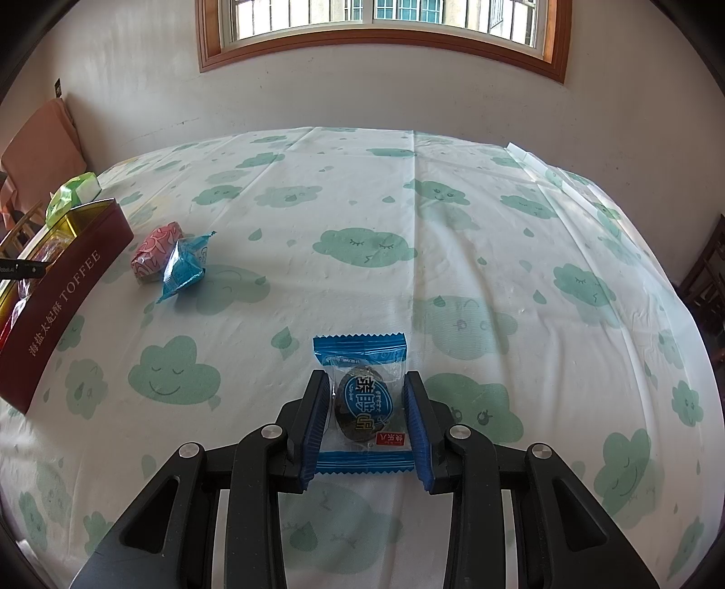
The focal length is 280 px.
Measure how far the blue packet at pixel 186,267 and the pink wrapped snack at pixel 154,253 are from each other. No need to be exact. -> About 0.05 m apart.
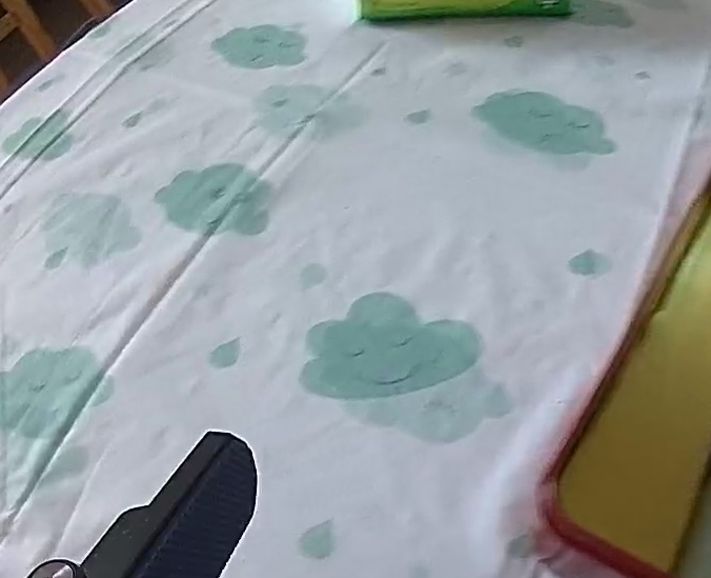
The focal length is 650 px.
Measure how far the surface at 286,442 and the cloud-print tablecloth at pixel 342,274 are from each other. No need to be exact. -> About 0.08 m apart.
